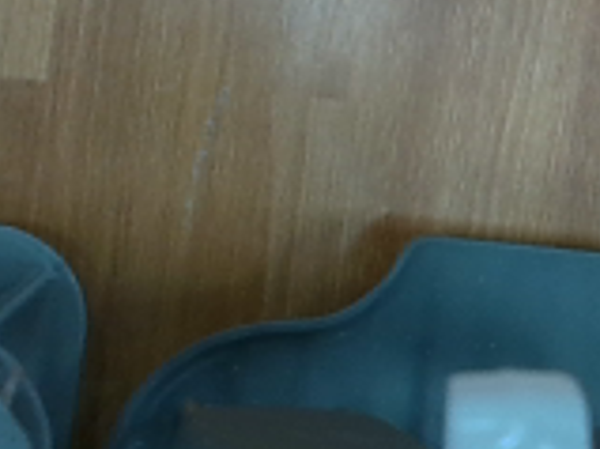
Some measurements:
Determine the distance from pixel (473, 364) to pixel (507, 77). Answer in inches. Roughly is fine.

3 inches.

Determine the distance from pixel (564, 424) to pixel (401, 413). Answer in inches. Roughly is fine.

8 inches.

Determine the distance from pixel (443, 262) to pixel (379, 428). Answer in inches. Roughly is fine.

3 inches.

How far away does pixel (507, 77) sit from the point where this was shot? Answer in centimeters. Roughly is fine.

30 centimeters.

